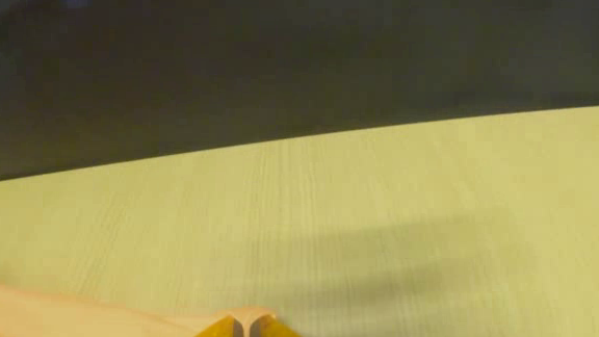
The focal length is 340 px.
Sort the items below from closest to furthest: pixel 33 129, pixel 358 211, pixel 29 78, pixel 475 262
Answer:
pixel 475 262 → pixel 358 211 → pixel 29 78 → pixel 33 129

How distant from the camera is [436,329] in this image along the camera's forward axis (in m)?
0.125

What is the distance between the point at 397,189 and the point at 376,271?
6.4 centimetres

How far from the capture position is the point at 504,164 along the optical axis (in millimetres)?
199

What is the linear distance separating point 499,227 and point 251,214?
0.148m

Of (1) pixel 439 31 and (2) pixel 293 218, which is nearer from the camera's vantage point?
(2) pixel 293 218

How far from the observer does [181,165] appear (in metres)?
0.245

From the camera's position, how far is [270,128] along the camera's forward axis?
0.263 meters

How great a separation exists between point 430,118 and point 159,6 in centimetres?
22.7

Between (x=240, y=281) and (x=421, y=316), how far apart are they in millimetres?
92

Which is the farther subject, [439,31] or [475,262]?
[439,31]

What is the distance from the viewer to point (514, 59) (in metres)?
0.223

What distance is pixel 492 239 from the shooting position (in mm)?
156

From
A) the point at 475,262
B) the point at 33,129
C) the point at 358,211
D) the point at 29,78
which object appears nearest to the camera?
the point at 475,262

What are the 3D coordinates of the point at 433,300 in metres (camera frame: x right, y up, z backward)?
(0.065, -0.068, -0.137)

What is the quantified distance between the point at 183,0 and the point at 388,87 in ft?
0.539

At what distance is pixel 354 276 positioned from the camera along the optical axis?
0.508 ft

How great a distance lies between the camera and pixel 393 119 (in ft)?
0.858

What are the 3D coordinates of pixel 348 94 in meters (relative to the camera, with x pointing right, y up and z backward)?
(0.039, 0.064, -0.246)

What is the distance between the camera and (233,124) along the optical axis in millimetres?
258

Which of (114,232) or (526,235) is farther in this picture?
(114,232)

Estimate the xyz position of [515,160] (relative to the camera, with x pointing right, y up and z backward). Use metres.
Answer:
(0.154, 0.007, -0.200)

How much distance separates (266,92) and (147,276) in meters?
0.166
